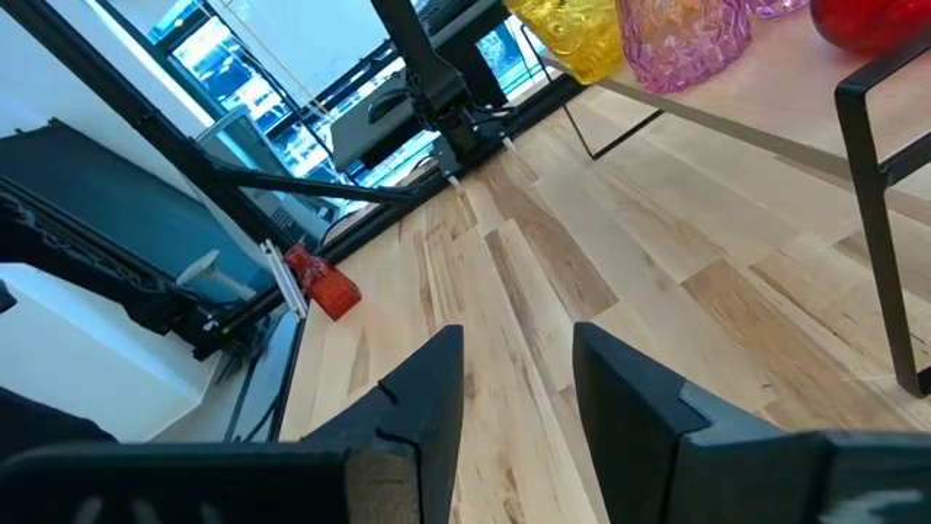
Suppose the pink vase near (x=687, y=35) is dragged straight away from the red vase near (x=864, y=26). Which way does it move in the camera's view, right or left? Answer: left
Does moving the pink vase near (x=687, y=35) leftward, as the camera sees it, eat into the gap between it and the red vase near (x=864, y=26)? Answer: no
